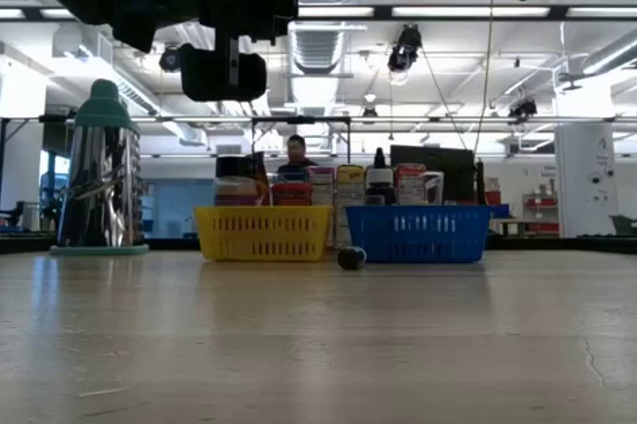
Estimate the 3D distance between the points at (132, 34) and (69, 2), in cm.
5.4
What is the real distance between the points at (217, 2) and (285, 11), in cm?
9.9
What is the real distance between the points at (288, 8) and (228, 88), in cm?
10.9
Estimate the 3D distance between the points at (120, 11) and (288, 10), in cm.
14.5
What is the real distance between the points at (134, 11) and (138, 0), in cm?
1.6
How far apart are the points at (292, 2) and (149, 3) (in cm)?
11.7
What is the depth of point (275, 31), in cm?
37.8
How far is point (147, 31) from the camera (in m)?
0.401
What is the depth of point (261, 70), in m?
0.341
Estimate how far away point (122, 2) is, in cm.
37.4
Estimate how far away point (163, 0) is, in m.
0.339
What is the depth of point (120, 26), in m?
0.382
